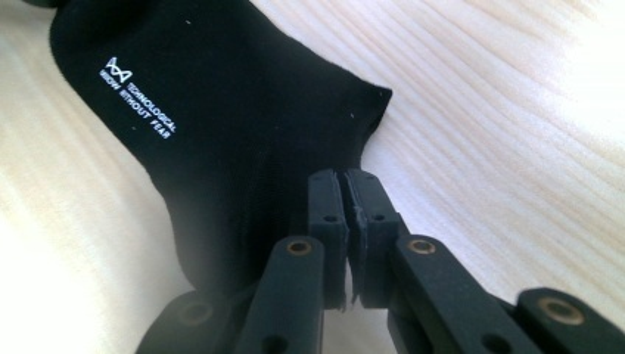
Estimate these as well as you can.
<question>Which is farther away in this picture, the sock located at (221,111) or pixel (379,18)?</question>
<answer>Pixel (379,18).</answer>
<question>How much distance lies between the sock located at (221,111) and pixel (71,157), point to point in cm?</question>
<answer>7.2 centimeters.</answer>
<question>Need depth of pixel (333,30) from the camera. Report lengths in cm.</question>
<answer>15.2 centimeters.</answer>
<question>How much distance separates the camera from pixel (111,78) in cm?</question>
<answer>13.4 centimeters.</answer>
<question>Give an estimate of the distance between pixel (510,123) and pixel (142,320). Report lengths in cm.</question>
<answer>16.8 centimeters.</answer>
